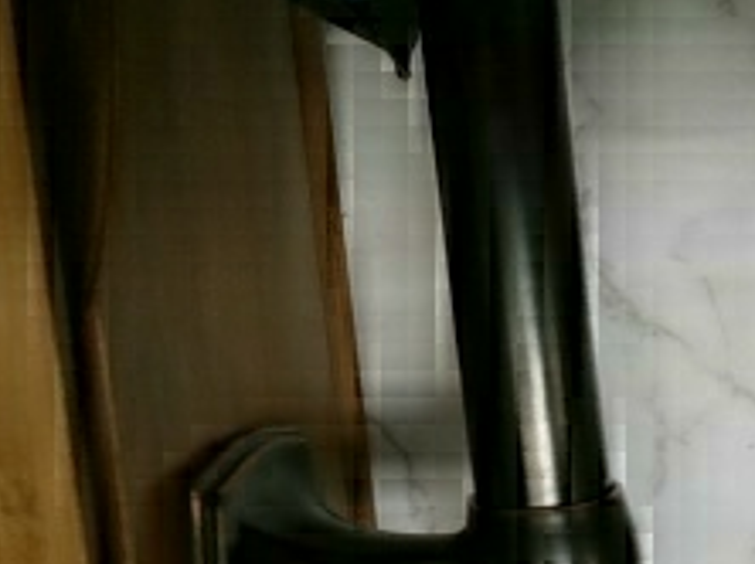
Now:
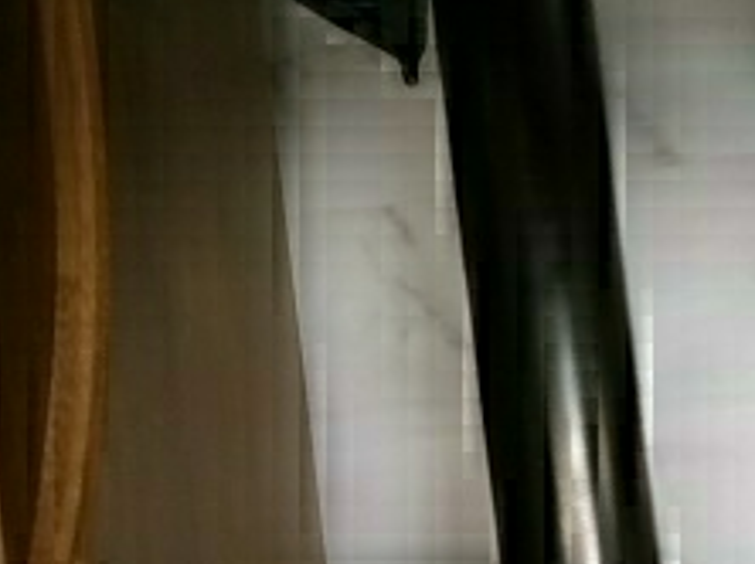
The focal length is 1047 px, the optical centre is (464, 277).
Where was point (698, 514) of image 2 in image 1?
[747, 342]
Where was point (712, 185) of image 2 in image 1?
out of view
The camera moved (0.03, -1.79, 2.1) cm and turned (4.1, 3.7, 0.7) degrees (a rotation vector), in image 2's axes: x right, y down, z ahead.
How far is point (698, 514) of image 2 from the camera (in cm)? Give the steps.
Same point in image 1: (747, 342)
Lens distortion: small
Corrected for the turn = (747, 342) rotated by (-4.1, -3.7, -0.7) degrees = (678, 413)
Parallax in y = 413 − 514 = -101 px
Pixels from centre = 413 − 277 = 136 px
Depth = (focal length × move down − pixels from centre × move ahead) ÷ parallax = (1047 × (-1.79) − 136 × 2.1) ÷ (-101) = (-1874.13 − 285.6) ÷ (-101) = -2159.73 ÷ (-101) = 21.4 cm
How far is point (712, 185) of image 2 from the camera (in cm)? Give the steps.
Same point in image 1: out of view, so can't triangulate
Depth ≈ 21.4 cm
